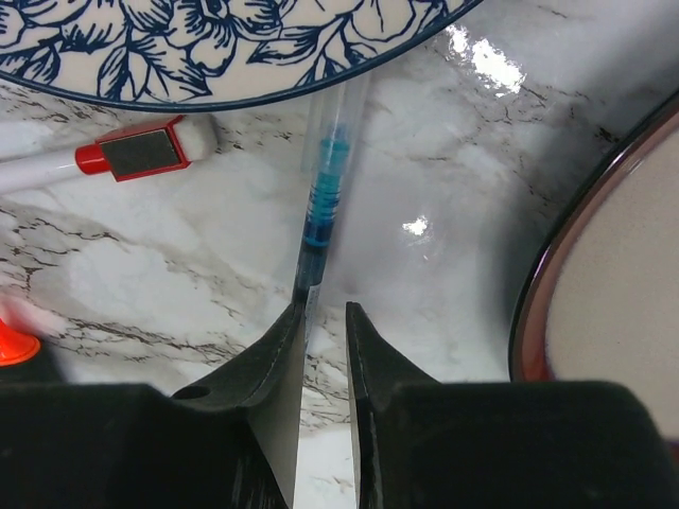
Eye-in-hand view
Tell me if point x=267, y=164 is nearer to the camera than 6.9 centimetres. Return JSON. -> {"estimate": false}
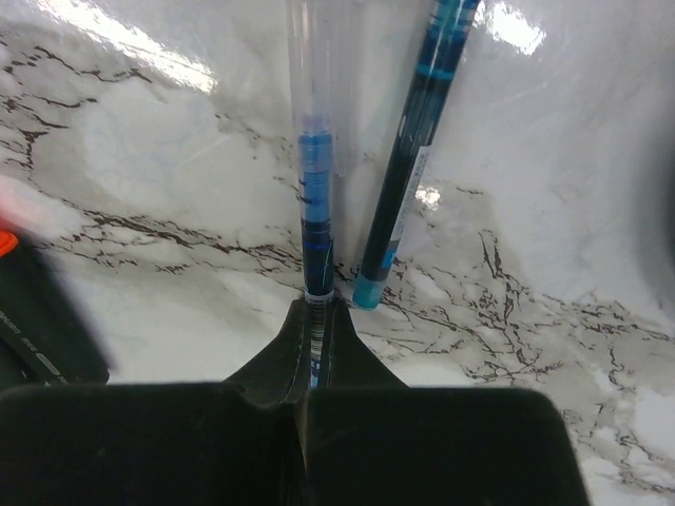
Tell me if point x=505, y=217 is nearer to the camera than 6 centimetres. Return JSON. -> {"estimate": false}
